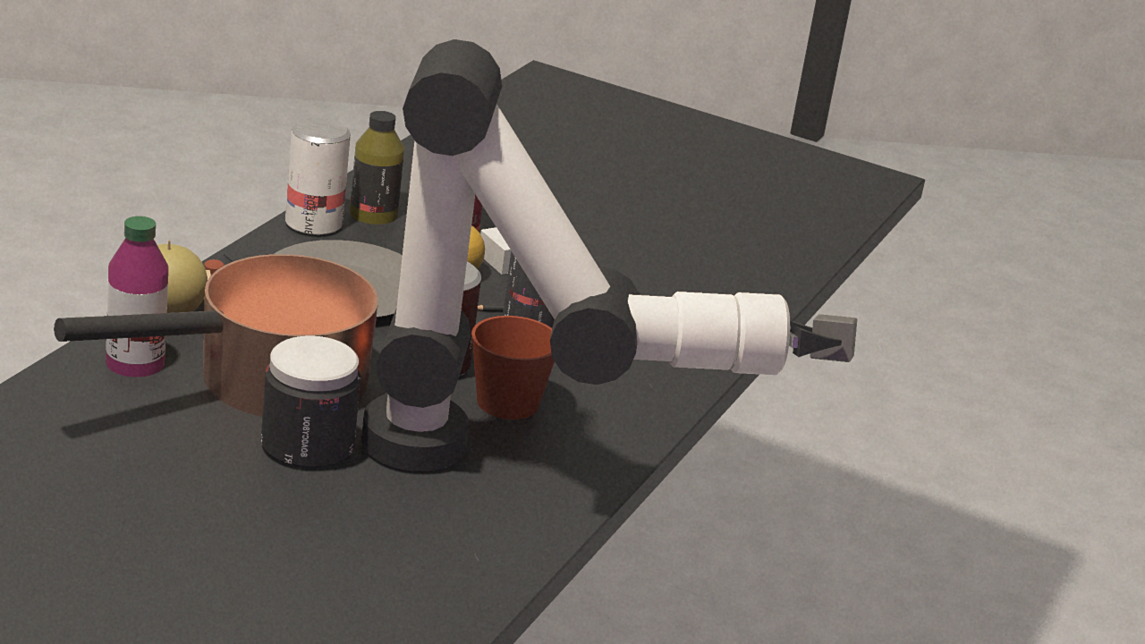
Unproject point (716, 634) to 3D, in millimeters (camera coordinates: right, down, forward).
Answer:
(227, 495, 3313)

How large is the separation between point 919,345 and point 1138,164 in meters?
1.34

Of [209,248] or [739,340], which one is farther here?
[209,248]

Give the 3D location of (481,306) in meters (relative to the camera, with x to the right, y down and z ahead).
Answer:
(-0.099, -0.017, 2.282)

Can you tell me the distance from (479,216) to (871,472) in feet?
5.17

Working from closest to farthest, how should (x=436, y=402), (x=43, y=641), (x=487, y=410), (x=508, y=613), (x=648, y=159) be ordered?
(x=43, y=641), (x=508, y=613), (x=436, y=402), (x=487, y=410), (x=648, y=159)

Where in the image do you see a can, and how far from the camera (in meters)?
(318, 176), 2.353 meters

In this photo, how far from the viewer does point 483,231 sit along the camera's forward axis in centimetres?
238.7

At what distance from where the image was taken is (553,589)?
73.71 inches

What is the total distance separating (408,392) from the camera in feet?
6.40

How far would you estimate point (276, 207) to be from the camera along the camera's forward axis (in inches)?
175.02

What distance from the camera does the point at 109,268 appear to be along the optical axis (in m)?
2.03

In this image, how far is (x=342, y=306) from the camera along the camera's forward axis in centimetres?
214.6

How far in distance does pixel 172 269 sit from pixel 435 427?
1.148 ft

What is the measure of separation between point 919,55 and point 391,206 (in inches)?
115.05

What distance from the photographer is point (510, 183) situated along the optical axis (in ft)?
6.05

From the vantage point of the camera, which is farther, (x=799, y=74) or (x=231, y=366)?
(x=799, y=74)

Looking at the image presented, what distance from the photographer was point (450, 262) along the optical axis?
1904 millimetres
